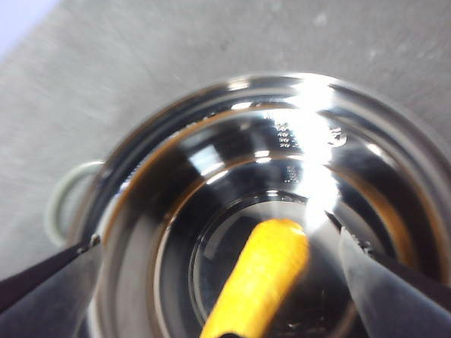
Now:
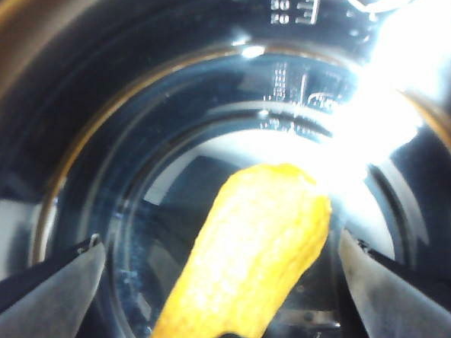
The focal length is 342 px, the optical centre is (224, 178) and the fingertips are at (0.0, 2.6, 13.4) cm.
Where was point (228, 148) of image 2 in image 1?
[257, 211]
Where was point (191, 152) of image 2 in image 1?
[237, 214]
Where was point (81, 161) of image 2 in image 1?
[183, 210]
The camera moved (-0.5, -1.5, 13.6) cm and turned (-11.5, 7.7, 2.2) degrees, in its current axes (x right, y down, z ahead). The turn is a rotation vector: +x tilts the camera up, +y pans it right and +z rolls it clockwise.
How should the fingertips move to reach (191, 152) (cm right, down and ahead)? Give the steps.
In image 1: (237, 214)
Lens distortion: too large to triangulate
Depth by eye: about 16.3 cm
Right of the camera = (x - centre x) * depth / focal length = (191 - 224) * 16.3 / 342 = -1.6 cm
Down from the camera = (y - centre y) * depth / focal length = (152 - 178) * 16.3 / 342 = -1.2 cm
From the fingertips = (right, down, depth) - fingertips = (-1.6, -1.2, 16.3) - (0.0, 2.6, 13.4) = (-1.6, -3.8, 2.9) cm
Between the fingers? no
